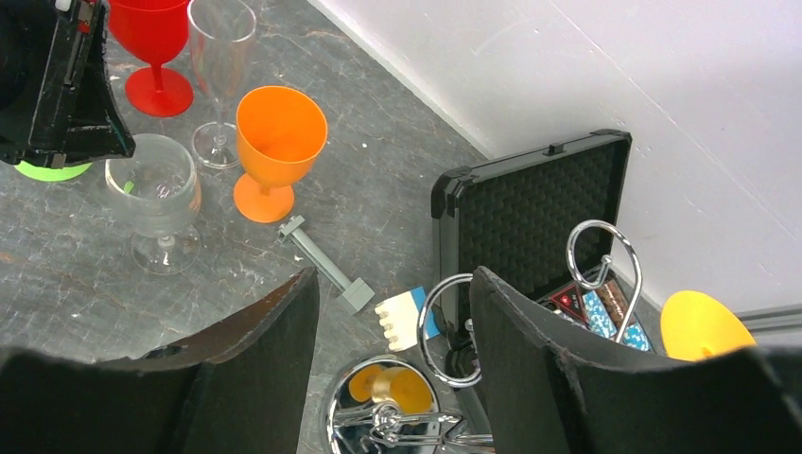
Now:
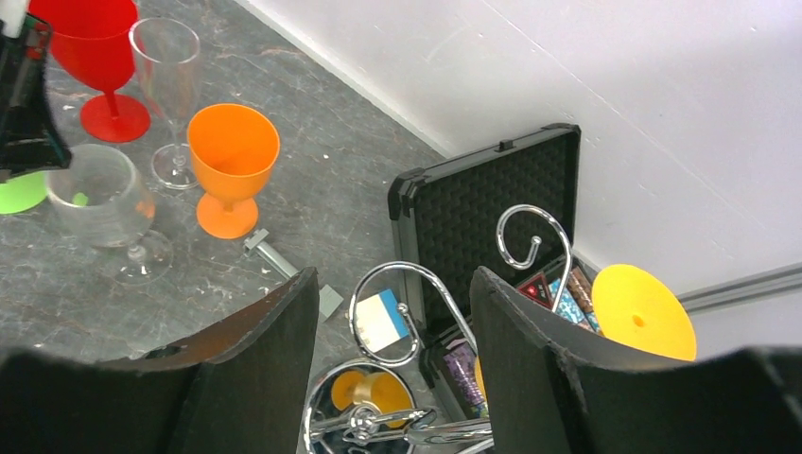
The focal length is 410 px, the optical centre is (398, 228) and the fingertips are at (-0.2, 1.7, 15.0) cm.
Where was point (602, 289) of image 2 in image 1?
[672, 316]
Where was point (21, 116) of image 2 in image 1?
[81, 100]
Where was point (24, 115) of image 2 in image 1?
[85, 100]
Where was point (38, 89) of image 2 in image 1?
[99, 71]
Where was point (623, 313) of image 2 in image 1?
[693, 344]
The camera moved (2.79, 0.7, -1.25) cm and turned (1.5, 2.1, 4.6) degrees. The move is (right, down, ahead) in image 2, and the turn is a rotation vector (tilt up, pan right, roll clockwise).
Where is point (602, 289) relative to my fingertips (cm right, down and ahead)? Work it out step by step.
Same point in image 1: (672, 316)
Lens distortion: small
With the camera's turn undone = (672, 316) rotated by (-1.5, -2.1, -4.6) degrees = (659, 304)
Disparity in x = 659 - 602 = 57 px
Pixels from centre = 659 - 398 = 261 px
Depth = (focal length * move right - pixels from centre * move ahead) / disparity = (410 * 2.79 - 261 * (-1.25)) / 57 = (1143.9 - (-326.25)) / 57 = 1470.15 / 57 = 25.8 cm
Right of the camera = (x - centre x) * depth / focal length = (602 - 398) * 25.8 / 410 = 12.8 cm
Down from the camera = (y - centre y) * depth / focal length = (289 - 228) * 25.8 / 410 = 3.8 cm
From the fingertips = (right, down, depth) - fingertips = (12.8, 3.8, 25.8) - (-0.2, 1.7, 15.0) = (13.0, 2.1, 10.8) cm
Would the fingertips close on that exact spot? no
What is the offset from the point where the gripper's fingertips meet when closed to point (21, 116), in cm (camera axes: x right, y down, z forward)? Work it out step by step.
Same point in image 1: (81, 100)
Lens distortion: small
With the camera's turn undone = (81, 100) rotated by (-1.5, -2.1, -4.6) degrees = (50, 135)
Disparity in x = 50 - 21 = 29 px
Pixels from centre = 50 - 398 = -348 px
Depth = (focal length * move right - pixels from centre * move ahead) / disparity = (410 * 2.79 - (-348) * (-1.25)) / 29 = (1143.9 - 435) / 29 = 708.9 / 29 = 24.4 cm
Right of the camera ~ -22.7 cm
Down from the camera ~ -6.7 cm
From the fingertips = (right, down, depth) - fingertips = (-22.7, -6.7, 24.4) - (-0.2, 1.7, 15.0) = (-22.5, -8.4, 9.4) cm
Would the fingertips close on that exact spot? no
